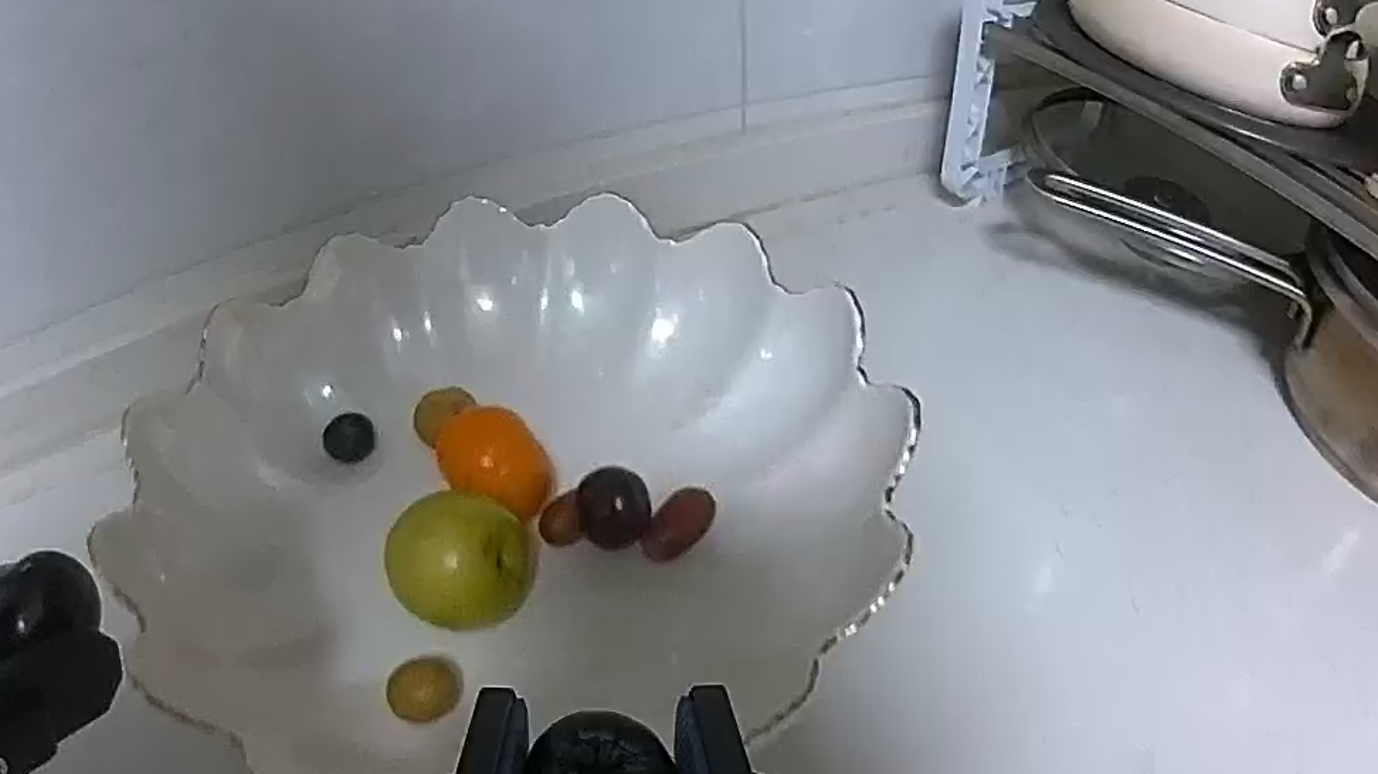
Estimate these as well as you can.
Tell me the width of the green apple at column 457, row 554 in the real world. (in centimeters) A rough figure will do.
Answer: It measures about 5cm.
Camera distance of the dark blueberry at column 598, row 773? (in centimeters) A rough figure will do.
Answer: 11cm.
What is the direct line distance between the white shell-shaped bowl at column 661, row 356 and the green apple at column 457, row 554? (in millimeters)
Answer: Around 144mm.
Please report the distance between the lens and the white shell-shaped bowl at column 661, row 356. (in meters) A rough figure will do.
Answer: 0.37m.
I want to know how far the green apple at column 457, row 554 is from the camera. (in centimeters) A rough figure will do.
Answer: That's 27cm.
